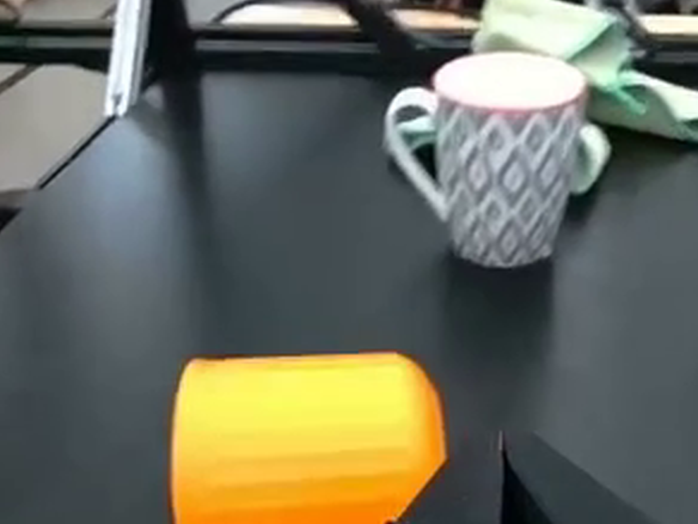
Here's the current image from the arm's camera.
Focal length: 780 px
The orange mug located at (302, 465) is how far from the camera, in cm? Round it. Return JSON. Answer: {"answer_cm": 25}
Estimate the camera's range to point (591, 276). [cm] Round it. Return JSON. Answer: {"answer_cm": 45}
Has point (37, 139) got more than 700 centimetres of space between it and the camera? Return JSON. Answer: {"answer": false}
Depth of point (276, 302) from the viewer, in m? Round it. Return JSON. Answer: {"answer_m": 0.45}
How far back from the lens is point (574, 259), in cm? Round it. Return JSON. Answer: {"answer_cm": 47}
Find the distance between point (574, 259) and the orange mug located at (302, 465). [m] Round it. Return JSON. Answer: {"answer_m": 0.27}
